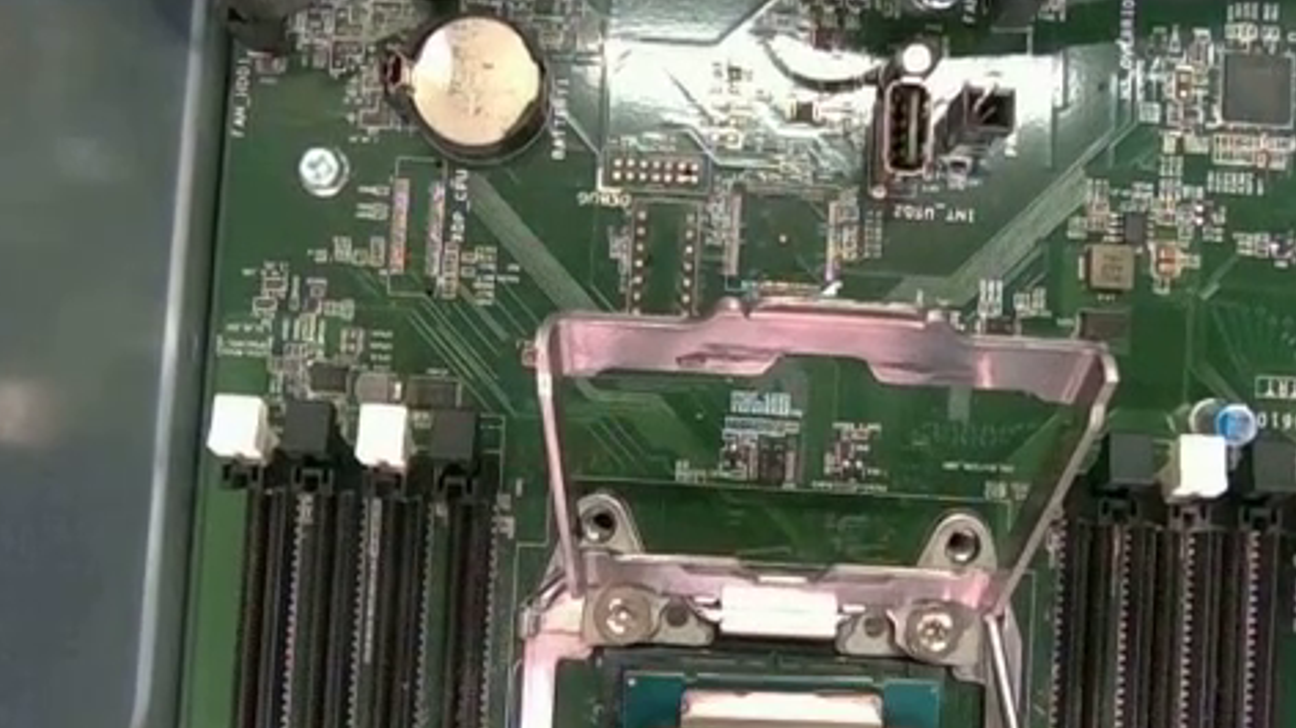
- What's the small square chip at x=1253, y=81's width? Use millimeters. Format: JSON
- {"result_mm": 11}
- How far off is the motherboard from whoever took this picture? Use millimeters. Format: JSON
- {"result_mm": 170}
